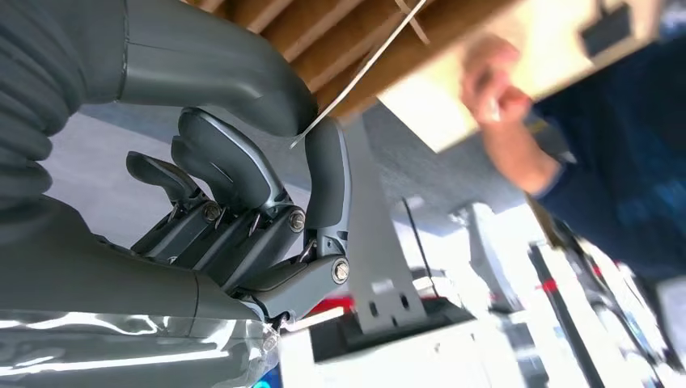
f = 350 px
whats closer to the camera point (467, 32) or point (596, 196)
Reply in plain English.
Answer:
Checking point (467, 32) against point (596, 196), the one with less depth is point (467, 32).
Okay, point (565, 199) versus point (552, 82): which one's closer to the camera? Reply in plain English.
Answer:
Of point (565, 199) and point (552, 82), the shallower in depth is point (552, 82).
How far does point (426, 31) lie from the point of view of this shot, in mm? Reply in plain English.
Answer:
The scene depth at point (426, 31) is 226mm.
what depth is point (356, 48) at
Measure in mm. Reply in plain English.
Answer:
Looking through the camera, point (356, 48) is about 228mm away.
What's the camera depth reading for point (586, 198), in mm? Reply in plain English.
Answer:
The distance from the camera to point (586, 198) is 572mm.
